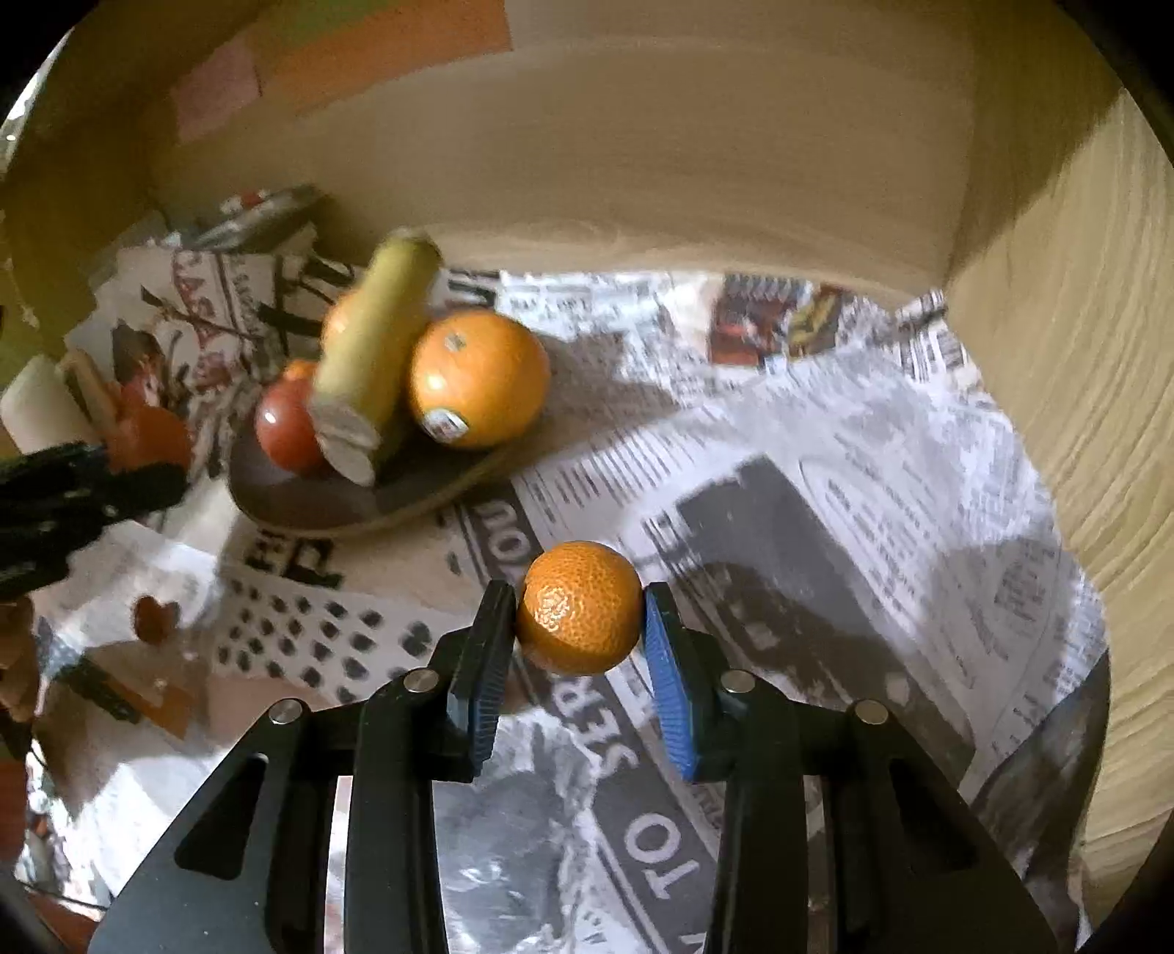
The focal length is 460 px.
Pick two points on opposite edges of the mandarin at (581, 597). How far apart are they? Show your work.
Physical size ≈ 3.5 cm
Edges: (574, 676), (586, 542)
Apparent size = √((586 − 574)² + (676 − 542)²) = 135 px
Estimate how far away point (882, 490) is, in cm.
18.6
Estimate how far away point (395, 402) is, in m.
0.177
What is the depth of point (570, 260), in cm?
31.1
